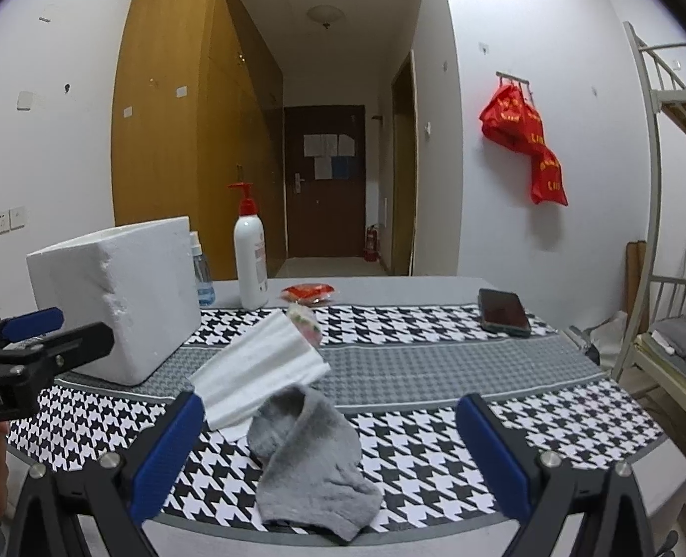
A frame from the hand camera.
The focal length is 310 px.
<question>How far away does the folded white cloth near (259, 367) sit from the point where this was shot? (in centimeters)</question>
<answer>25.3 centimetres.</answer>
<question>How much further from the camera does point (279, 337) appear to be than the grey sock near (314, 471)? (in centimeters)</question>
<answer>Around 9.0 centimetres, I think.</answer>
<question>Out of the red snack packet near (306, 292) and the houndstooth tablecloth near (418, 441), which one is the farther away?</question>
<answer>It's the red snack packet.</answer>
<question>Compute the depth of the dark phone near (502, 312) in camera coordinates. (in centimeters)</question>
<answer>Estimated at 42.0 centimetres.</answer>
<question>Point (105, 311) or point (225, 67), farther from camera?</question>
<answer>Looks like point (225, 67).</answer>
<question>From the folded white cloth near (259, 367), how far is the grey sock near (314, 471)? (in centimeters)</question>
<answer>I'd say 10.9 centimetres.</answer>
